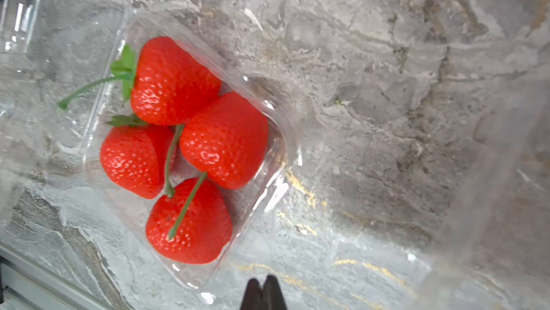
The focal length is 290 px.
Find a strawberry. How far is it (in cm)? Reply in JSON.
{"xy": [188, 223], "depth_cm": 13.2}
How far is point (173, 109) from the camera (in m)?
0.136
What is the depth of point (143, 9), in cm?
17.2
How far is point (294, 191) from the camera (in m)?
0.148
